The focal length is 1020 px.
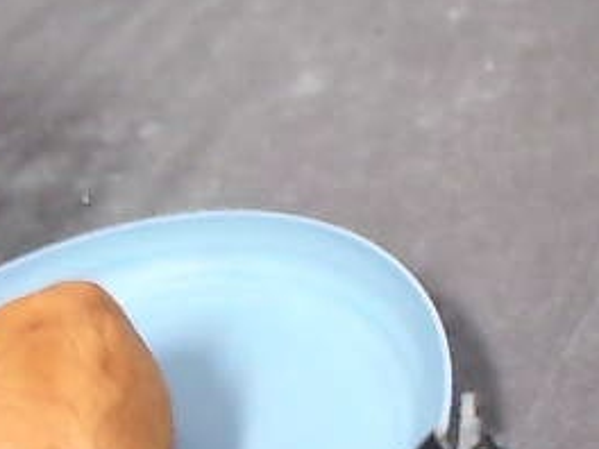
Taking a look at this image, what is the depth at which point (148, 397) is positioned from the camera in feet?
0.895

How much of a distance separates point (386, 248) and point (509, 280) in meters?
0.051

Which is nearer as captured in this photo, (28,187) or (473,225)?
(473,225)

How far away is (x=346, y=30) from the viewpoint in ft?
1.707

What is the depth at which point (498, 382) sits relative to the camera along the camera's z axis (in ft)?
0.968

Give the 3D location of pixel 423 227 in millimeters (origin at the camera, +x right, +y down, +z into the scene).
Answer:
(44, 1, 368)

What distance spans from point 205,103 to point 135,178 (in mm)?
61

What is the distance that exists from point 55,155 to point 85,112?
0.123 feet

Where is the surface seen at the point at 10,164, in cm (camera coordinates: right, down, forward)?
(-12.8, -2.7, 49.0)

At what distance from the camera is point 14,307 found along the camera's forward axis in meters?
0.294

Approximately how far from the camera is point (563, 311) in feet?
1.021

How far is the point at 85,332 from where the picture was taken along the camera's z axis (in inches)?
10.84

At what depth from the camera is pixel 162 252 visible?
1.195ft

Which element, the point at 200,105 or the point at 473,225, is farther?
the point at 200,105

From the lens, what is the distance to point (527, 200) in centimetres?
36.3

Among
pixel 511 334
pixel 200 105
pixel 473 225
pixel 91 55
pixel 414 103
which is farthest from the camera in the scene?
pixel 91 55

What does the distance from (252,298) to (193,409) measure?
4.6 centimetres

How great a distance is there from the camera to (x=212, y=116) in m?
0.480

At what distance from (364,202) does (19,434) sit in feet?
0.574

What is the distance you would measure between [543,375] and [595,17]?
235 millimetres

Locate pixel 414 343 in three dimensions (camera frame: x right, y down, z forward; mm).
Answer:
(34, 35, 300)

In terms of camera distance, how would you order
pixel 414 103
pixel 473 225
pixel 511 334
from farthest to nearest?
pixel 414 103 → pixel 473 225 → pixel 511 334
